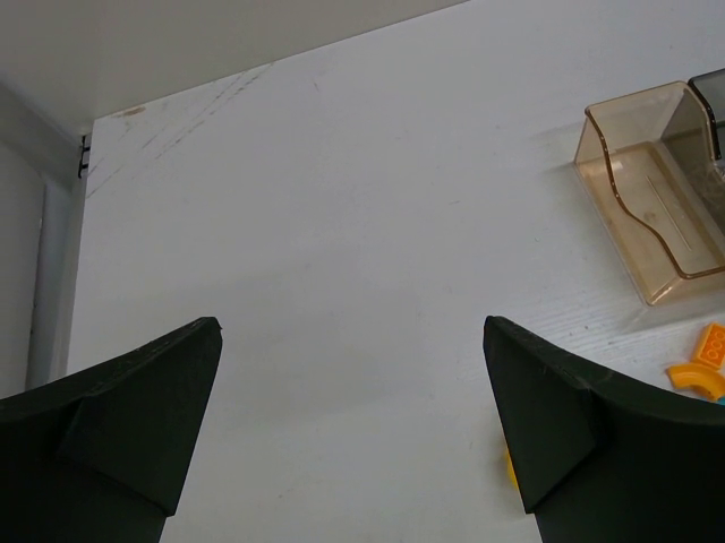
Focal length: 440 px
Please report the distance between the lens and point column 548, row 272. 14.6 in.
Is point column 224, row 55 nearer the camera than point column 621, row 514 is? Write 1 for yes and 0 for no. 0
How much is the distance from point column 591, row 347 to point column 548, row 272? 2.7 in.
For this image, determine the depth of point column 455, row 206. 16.3 in.
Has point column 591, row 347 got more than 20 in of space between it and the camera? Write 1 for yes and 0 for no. 0
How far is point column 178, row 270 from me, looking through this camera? 17.5 in.
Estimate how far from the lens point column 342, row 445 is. 13.5 in.
